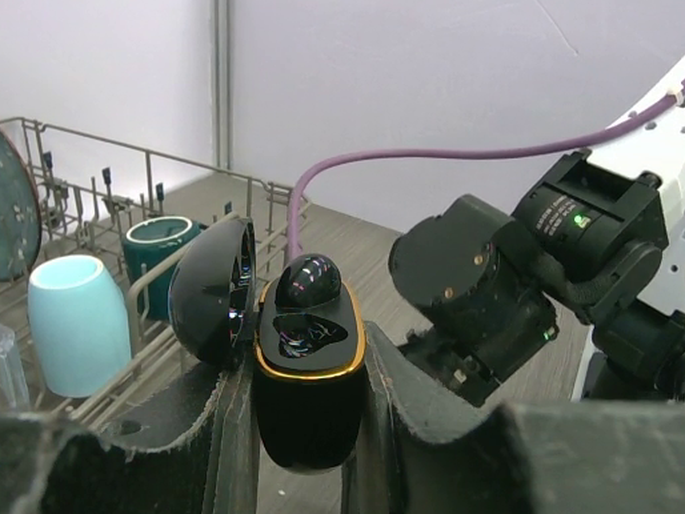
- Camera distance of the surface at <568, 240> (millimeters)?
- From where the picture was taken, the surface at <568, 240> is about 302 mm away.
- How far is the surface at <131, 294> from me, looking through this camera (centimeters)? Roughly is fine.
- In camera coordinates, the surface at <131, 294> has a depth of 31 cm.
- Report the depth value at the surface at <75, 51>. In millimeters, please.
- The surface at <75, 51> sits 721 mm from the camera.
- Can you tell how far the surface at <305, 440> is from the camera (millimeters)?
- Relative to the camera, the surface at <305, 440> sits at a depth of 111 mm.
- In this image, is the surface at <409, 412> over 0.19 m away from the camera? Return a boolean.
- false
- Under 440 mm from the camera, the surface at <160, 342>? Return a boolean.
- true
